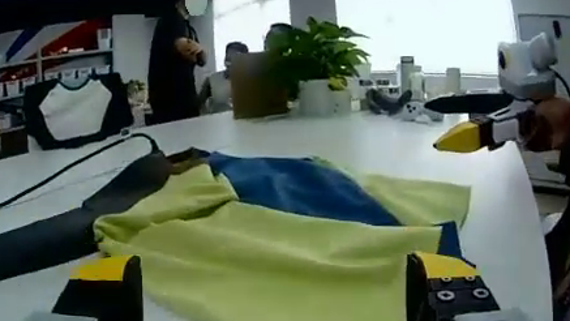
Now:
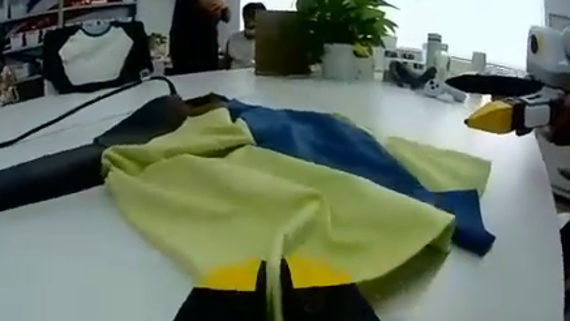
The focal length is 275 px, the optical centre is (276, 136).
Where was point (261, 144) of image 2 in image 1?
[244, 198]
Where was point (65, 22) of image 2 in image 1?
[44, 72]
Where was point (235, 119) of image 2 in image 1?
[217, 174]
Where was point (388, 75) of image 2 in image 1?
[364, 103]
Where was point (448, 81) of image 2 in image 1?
[424, 105]
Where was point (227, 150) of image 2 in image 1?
[212, 209]
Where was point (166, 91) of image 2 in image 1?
[148, 150]
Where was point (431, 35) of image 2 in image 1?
[403, 58]
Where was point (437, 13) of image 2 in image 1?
[407, 34]
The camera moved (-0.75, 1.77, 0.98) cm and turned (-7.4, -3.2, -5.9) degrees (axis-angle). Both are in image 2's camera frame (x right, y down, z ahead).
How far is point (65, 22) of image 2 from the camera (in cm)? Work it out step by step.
In image 1: (44, 72)
Lens distortion: too large to triangulate
Estimated depth ≈ 334.3 cm
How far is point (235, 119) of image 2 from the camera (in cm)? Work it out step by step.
In image 1: (217, 174)
Lens distortion: small
Corrected for the turn = (217, 174) rotated by (7.4, 3.2, 5.9) degrees = (232, 133)
Disparity in y = 133 - 119 = 14 px
Pixels from centre = 133 - 136 = -3 px
Depth = (focal length * move down - pixels from centre * move ahead) / disparity = (275 * 1.77 - (-3) * 0.98) / 14 = (486.75 - (-2.94)) / 14 = 489.69 / 14 = 35.0 cm
